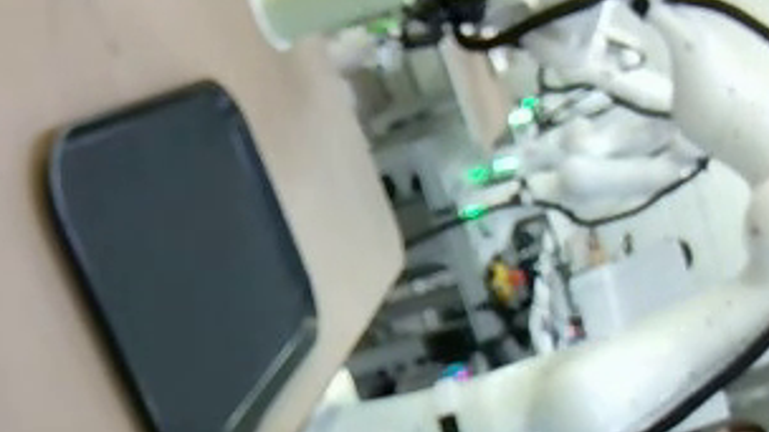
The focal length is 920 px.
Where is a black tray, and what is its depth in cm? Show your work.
Pixel: (160, 203)
Edges: (124, 109), (254, 427)
Span in the image = √((254 − 124)² + (427 − 109)²) = 344 px
True span ≈ 26.3 cm
Distance = focal length × true span / span in the image = 920 × 26.3 / 344 = 70.3 cm
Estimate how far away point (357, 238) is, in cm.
111.6
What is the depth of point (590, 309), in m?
2.750
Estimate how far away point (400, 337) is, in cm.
307.7
